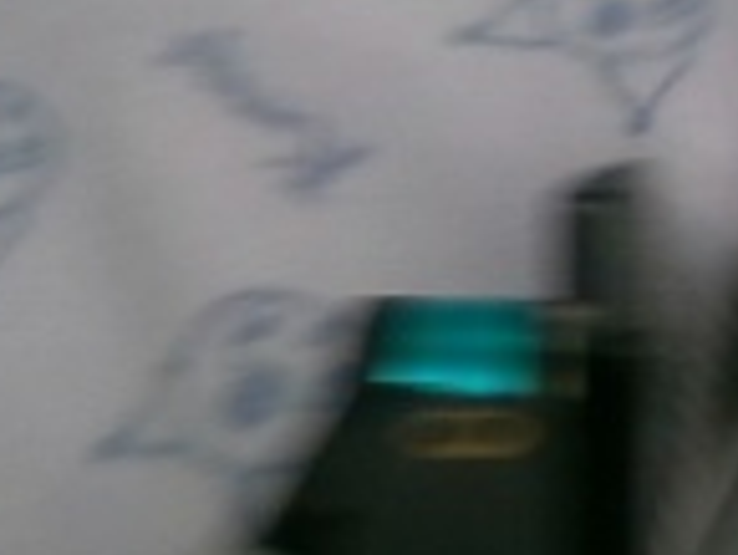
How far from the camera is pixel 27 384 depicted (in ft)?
0.354

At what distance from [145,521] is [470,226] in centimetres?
3.7

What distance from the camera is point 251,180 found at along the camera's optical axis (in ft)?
0.375

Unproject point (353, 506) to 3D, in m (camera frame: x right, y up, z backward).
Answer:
(-0.001, -0.013, -0.064)

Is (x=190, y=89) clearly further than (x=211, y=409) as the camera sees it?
Yes

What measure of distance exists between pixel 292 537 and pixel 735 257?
49 millimetres

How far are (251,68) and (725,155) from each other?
0.054 m

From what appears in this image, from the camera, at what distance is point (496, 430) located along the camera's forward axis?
2.70 inches

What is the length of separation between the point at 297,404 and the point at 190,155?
0.107 feet

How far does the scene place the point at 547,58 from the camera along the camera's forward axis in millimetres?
115

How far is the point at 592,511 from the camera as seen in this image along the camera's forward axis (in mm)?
76

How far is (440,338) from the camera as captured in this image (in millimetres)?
77

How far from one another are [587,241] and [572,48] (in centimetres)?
3.8

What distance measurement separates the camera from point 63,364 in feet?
0.354

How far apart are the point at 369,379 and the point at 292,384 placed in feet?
0.085

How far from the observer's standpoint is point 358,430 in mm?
70

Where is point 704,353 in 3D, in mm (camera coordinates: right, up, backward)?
(29, -7, -91)

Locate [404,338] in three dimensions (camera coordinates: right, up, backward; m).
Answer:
(0.003, -0.004, -0.078)

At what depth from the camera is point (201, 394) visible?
0.103 m
